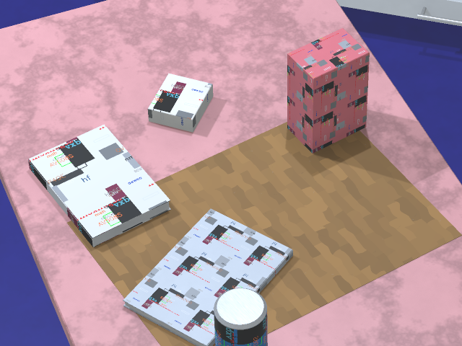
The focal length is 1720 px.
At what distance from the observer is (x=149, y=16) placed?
2.688 meters

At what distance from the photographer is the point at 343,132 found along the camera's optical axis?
97.63 inches

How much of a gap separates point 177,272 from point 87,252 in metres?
0.134

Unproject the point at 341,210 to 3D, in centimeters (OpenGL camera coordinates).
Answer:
(15.4, -5.2, -239.0)

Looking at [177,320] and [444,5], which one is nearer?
[177,320]

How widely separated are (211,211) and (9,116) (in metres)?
0.368

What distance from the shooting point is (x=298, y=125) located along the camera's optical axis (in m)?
2.468

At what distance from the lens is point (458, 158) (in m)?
3.754

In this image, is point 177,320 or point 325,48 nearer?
point 177,320

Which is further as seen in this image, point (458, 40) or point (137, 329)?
point (458, 40)

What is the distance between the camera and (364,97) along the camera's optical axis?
245.6 centimetres

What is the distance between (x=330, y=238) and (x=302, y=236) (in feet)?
0.124

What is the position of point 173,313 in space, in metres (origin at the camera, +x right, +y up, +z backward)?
(-0.075, -0.184, -2.253)

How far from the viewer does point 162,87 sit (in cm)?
253.4

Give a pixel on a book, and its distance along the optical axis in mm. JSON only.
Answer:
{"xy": [206, 275], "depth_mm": 2296}

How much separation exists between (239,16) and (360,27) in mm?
1416

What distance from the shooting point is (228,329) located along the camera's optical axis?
2102 mm

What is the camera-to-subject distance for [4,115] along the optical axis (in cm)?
253.9
